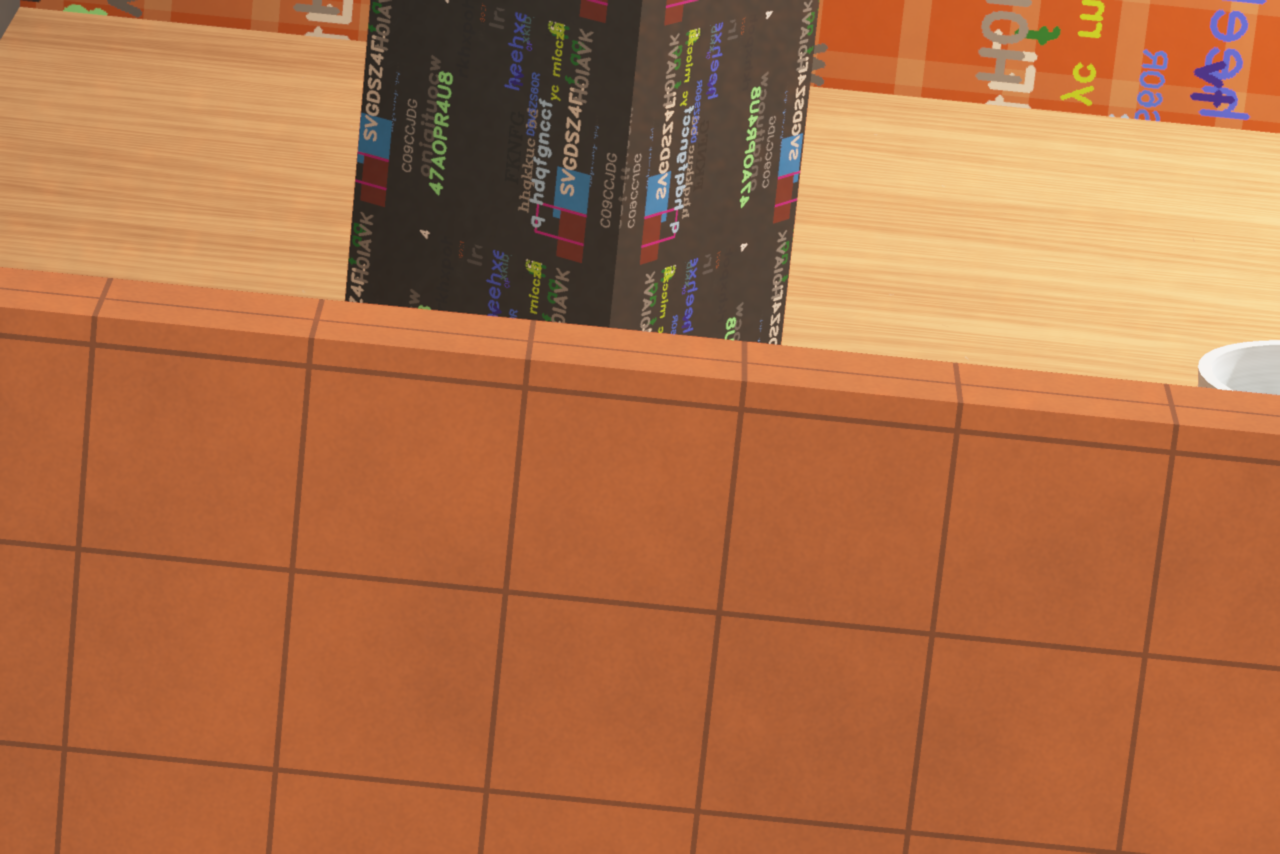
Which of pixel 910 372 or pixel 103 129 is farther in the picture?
pixel 103 129

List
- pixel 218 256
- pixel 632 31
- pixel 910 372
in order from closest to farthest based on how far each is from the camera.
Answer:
pixel 910 372, pixel 632 31, pixel 218 256

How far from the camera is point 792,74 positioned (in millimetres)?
1166

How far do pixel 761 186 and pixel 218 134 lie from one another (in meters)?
0.585

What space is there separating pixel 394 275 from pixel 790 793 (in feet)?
1.307

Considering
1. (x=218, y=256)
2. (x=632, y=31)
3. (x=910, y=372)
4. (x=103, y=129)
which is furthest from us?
(x=103, y=129)

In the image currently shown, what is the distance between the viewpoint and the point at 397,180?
115.3 centimetres

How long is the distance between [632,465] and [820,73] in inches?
43.90

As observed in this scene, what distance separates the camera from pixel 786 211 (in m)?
1.179

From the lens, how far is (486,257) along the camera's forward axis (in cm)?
114.3

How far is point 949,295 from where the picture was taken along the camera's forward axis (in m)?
1.629

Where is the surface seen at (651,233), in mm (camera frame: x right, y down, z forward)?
(2, -42, 1133)

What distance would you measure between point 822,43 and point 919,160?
97mm

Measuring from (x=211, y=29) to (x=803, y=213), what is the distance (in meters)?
0.268

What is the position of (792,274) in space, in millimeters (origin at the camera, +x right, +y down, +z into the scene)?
(47, -47, 1634)

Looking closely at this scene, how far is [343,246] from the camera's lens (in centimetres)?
161.5

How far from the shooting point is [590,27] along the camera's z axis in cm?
111.6

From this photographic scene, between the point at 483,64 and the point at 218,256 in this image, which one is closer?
the point at 483,64

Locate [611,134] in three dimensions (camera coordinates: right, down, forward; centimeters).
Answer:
(-0.6, -6.2, 111.8)

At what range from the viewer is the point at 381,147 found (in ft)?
3.785

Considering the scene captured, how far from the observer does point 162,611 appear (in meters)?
0.771

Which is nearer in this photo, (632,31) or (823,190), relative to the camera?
(632,31)
